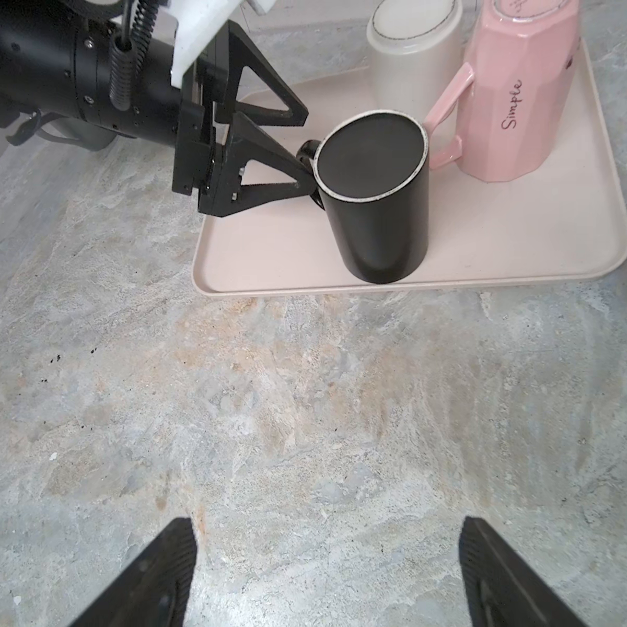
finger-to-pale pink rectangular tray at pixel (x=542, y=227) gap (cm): 31
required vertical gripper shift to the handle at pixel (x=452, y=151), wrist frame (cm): 8 up
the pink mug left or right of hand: right
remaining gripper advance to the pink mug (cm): 24
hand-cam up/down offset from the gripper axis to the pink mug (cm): 12 up
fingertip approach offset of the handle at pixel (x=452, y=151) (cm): 30
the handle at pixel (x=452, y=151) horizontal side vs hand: right
